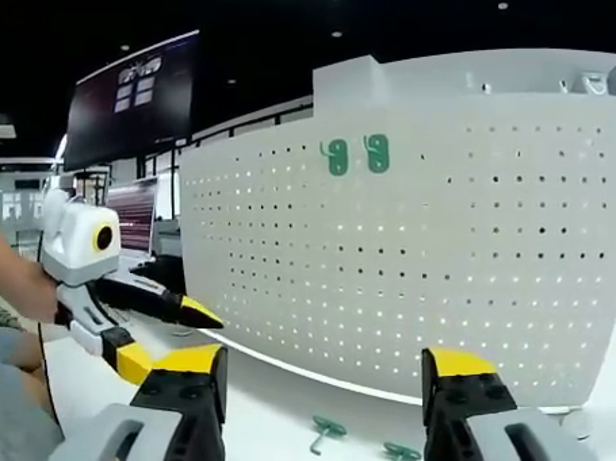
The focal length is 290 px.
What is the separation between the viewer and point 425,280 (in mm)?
293

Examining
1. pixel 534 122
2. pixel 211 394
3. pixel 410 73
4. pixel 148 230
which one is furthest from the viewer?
pixel 410 73

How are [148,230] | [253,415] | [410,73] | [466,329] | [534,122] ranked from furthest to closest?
[410,73], [148,230], [253,415], [466,329], [534,122]

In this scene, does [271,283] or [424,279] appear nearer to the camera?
[424,279]

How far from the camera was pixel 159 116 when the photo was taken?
0.658 metres

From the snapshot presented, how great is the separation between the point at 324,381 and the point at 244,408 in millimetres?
125

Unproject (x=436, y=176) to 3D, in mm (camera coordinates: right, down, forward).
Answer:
(134, -56, 275)

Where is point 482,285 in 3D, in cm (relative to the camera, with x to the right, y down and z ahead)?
(18.2, 6.1, 25.7)

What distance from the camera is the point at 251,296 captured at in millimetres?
450

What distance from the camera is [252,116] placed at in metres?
4.086

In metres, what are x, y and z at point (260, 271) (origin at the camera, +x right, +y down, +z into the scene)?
(-0.072, 0.062, 0.430)

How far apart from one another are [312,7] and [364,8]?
0.476 m

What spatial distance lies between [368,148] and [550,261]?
239 millimetres

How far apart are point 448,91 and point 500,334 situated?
2.764 meters

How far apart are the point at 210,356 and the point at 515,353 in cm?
31.4

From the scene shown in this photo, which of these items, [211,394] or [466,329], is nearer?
[211,394]

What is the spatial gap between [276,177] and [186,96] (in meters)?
0.461

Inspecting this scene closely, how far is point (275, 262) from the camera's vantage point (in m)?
0.412

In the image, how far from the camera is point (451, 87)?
2.271 meters

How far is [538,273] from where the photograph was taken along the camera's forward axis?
22.1 centimetres

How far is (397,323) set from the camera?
1.036 ft

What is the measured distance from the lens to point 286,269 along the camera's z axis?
400 millimetres

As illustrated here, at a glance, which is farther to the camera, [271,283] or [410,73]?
[410,73]
